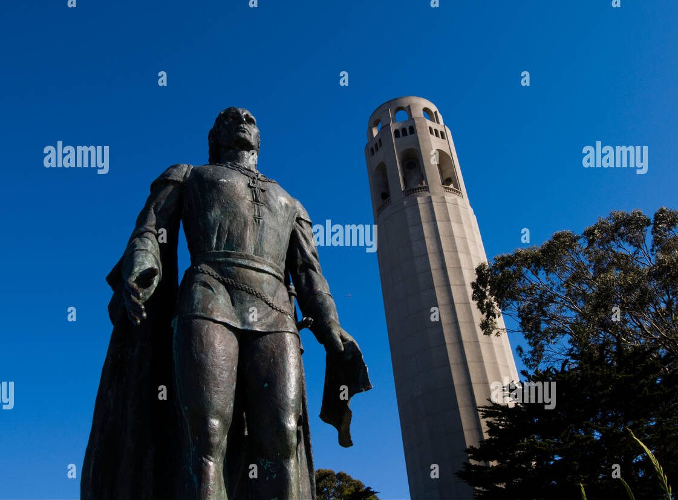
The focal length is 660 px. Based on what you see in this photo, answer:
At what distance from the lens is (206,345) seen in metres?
4.43

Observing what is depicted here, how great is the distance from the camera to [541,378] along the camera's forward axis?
2358 cm

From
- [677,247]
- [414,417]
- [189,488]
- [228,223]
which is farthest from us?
[414,417]

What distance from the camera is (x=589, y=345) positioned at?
76.6 ft

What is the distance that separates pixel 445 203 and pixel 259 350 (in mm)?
43786

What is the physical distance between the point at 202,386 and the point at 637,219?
22.9 meters

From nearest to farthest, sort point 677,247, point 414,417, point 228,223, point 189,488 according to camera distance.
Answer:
point 189,488
point 228,223
point 677,247
point 414,417

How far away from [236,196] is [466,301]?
39.5 metres

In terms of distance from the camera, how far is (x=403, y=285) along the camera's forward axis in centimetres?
4542

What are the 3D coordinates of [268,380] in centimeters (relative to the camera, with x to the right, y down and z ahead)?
(-48, 90, 455)

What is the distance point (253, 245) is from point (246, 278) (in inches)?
13.2

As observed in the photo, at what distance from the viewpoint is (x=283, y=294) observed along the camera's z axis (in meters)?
5.02

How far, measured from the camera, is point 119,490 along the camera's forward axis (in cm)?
437

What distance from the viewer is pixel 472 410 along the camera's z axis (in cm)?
3917

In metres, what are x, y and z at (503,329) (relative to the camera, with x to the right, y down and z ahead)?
(7.14, 3.45, 28.70)

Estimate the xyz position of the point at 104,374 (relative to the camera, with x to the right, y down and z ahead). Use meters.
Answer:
(-1.67, 0.89, 4.75)

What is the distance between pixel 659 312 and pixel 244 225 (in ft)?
68.4

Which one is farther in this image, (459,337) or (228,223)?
(459,337)

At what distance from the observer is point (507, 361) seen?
141ft

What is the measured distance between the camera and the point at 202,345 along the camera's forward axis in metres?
4.43

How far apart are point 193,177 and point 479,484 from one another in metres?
21.5

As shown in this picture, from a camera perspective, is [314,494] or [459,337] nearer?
[314,494]

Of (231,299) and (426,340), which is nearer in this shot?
(231,299)
